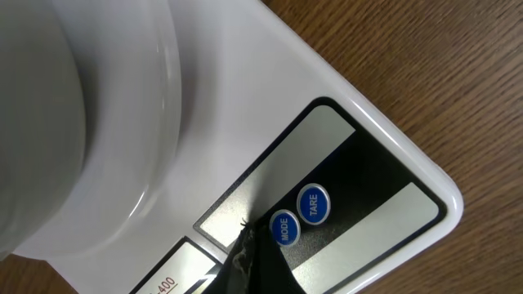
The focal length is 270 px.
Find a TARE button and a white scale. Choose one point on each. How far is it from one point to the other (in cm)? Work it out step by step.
TARE button: at (313, 203), depth: about 8.8 cm
White scale: at (140, 241), depth: about 10.8 cm
Difference across the image: about 7.0 cm
Depth difference = 10.8 - 8.8 = 2.0 cm
Distance = sqrt(difference across the image^2 + depth difference^2) = sqrt(7.0^2 + 2.0^2) = 7.3 cm
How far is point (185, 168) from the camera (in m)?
0.093
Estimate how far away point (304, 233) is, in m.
0.093
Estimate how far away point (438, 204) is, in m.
0.081
